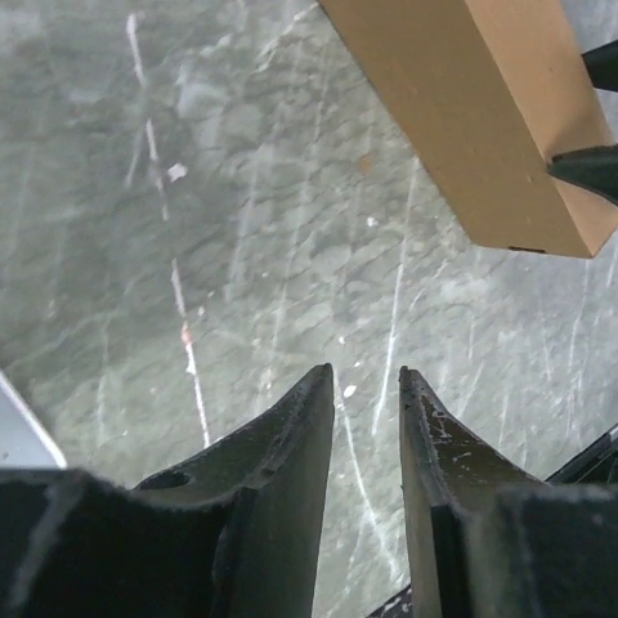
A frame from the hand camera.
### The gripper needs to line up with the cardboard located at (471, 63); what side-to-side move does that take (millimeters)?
My estimate is 42 millimeters right.

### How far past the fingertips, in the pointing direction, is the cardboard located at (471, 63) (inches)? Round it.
The cardboard located at (471, 63) is 6 inches ahead.

